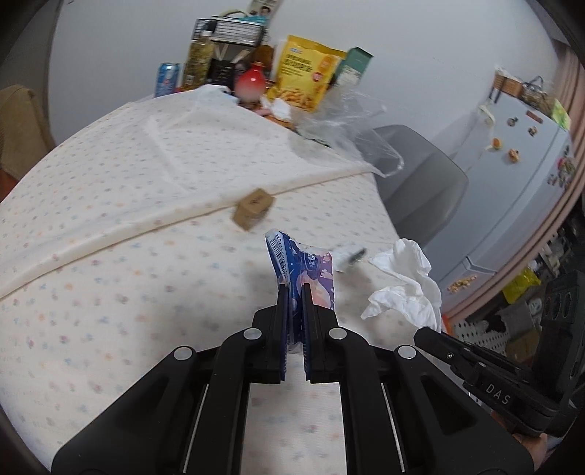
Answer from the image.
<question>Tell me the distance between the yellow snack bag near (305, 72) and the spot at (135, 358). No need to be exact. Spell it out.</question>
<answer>Eighty centimetres.</answer>
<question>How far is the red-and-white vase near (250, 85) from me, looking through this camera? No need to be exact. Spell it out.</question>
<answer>Fifty-nine centimetres.</answer>
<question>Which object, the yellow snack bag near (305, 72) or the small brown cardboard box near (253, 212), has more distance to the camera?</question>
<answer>The yellow snack bag.</answer>
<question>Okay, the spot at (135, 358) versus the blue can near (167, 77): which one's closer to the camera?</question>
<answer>The spot at (135, 358).</answer>
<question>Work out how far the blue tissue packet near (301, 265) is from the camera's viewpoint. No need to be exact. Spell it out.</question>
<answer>Thirteen centimetres.</answer>
